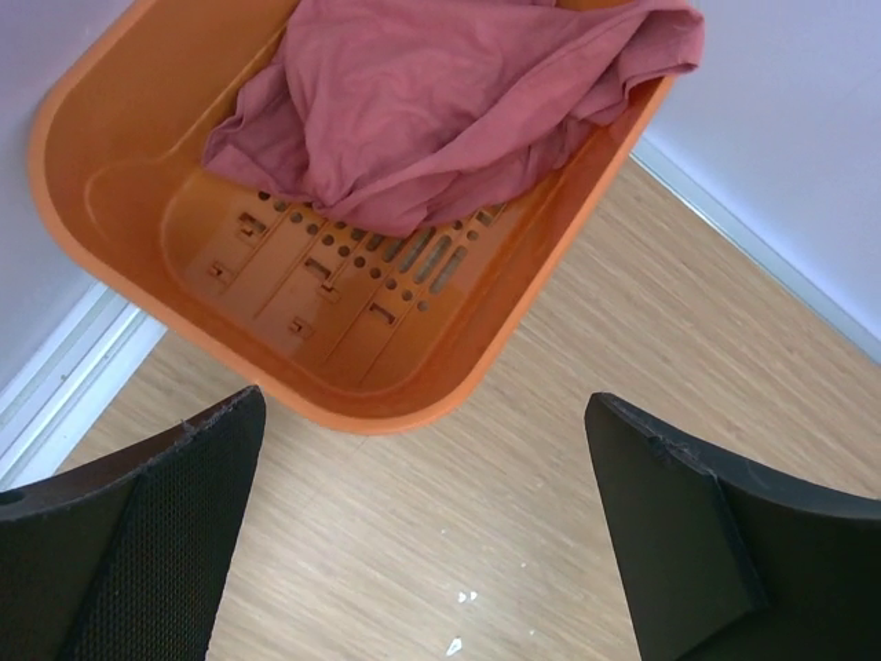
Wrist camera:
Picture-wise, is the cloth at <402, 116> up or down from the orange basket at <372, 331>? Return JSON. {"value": "up"}
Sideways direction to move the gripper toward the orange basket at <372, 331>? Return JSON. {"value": "left"}
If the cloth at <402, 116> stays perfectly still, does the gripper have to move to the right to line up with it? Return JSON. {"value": false}
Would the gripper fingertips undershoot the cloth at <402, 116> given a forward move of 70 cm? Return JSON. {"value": false}
